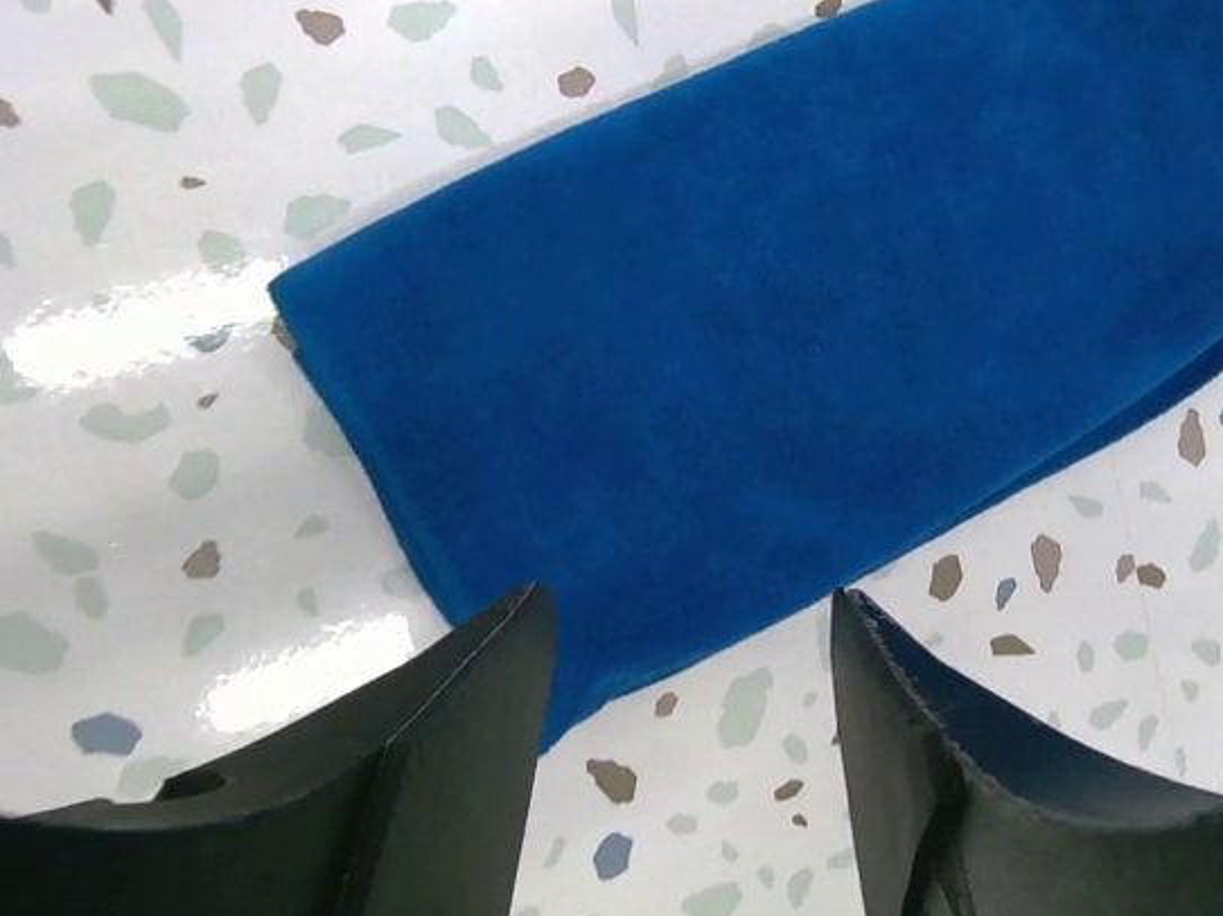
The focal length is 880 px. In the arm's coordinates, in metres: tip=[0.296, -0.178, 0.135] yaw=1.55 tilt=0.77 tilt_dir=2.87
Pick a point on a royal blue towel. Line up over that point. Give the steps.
Royal blue towel: at (725, 344)
Going straight down, the gripper lands at: (612, 506)
Gap right in the picture ≈ 0.033 m
Gap up in the picture ≈ 0.047 m
Picture right, in the arm's axes = (cos(yaw), sin(yaw)) = (cos(1.55), sin(1.55)) = (0.021, 1.000)
Picture up, in the arm's axes = (-sin(yaw), cos(yaw)) = (-1.000, 0.021)
Move = gap right * picture right + gap up * picture up = 0.033 * (0.021, 1.000) + 0.047 * (-1.000, 0.021) = (-0.046, 0.034) m
Goal = tip + move = (0.296, -0.178) + (-0.046, 0.034) = (0.250, -0.144) m
Length of the move = sqrt((-0.046)^2 + 0.034^2) = 0.057 m
Already lined up (within 0.02 m)? 0.057 >= 0.02, so no
